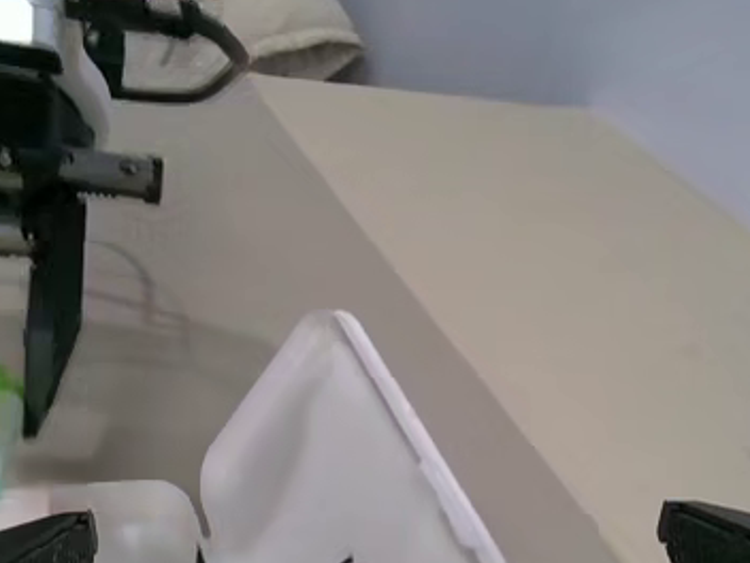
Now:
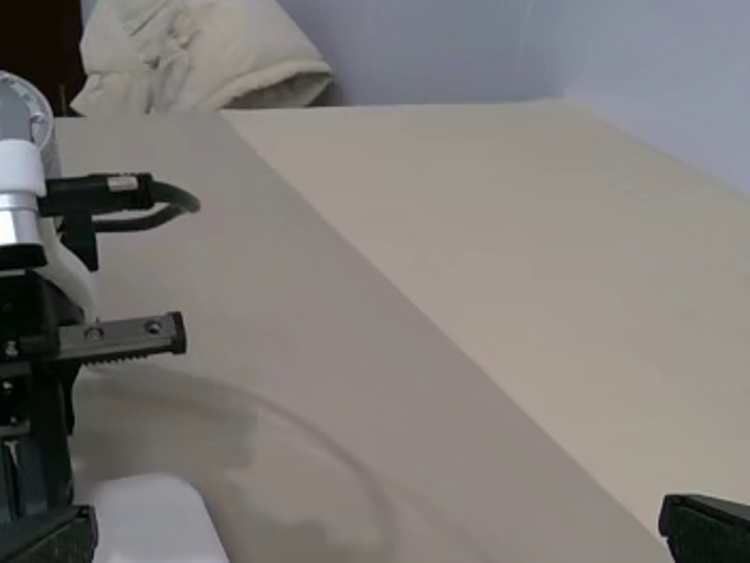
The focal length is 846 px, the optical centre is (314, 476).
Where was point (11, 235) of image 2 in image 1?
moved
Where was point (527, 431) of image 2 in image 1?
[527, 457]
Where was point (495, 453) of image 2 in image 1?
[493, 476]
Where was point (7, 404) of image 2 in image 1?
moved
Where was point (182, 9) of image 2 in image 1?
out of view
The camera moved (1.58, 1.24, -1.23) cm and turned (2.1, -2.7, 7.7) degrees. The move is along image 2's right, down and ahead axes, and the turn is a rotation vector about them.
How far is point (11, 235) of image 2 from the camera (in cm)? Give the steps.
In image 1: it moved, so can't triangulate
Estimated depth ≈ 24.7 cm
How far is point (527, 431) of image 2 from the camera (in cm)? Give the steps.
In image 1: (527, 457)
Lens distortion: small
Without the rotation = (527, 457) rotated by (-2.1, 2.7, -7.7) degrees = (567, 456)
Disparity in x = 567 − 527 = 40 px
Pixels from centre = 567 − 314 = 253 px
Depth = (focal length × move right − pixels from centre × move ahead) ÷ disparity = (846 × 1.58 − 253 × (-1.23)) ÷ 40 = (1336.68 − (-311.19)) ÷ 40 = 1647.87 ÷ 40 = 41.2 cm
